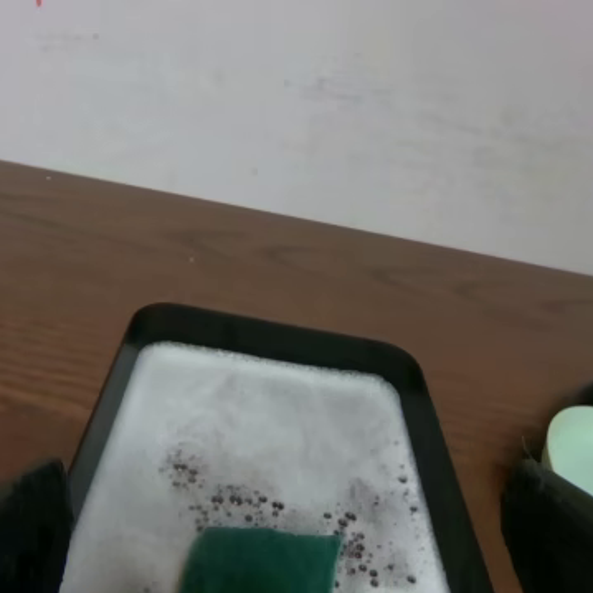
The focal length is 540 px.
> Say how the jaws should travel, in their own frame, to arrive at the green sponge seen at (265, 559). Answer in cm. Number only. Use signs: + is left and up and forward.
1.0, -12.8, 8.5
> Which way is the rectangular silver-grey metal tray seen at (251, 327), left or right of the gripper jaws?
left
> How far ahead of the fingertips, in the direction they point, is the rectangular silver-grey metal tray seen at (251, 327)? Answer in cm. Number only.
23.3
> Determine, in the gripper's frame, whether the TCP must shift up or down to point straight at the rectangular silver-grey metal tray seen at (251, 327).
down
